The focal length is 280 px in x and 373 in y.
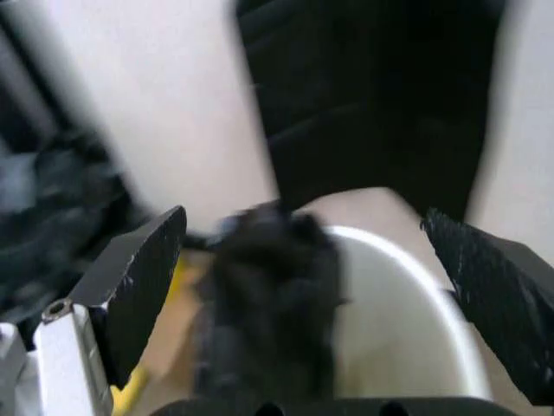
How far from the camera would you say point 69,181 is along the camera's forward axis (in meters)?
0.765

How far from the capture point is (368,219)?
47.7 cm

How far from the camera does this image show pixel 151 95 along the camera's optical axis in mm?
523

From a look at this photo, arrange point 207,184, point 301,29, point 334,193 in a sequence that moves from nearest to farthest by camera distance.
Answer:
point 301,29
point 334,193
point 207,184

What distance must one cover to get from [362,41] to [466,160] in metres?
0.147

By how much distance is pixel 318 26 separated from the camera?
0.301 m

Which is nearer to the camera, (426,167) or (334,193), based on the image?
(426,167)

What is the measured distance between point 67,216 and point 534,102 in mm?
922

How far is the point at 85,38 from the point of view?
51.2cm

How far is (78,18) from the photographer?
494 millimetres

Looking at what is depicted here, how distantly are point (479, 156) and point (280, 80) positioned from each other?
0.747 ft

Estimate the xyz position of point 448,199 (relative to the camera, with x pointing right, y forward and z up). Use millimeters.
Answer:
(209, 332, 8)

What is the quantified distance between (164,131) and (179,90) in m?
0.094

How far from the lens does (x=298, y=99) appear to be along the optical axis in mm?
348

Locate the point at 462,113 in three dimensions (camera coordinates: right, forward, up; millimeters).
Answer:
(190, 279, 71)

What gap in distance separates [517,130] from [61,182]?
0.958 meters

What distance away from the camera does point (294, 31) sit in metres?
0.310

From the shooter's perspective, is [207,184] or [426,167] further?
[207,184]

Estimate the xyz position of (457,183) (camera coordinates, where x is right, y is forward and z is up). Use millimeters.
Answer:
(209, 316, 22)

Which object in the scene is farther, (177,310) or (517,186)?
(177,310)

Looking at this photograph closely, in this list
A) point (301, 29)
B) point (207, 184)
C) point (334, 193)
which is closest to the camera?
point (301, 29)

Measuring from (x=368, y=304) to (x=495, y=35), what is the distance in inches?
9.22

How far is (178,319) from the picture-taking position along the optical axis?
1.933ft
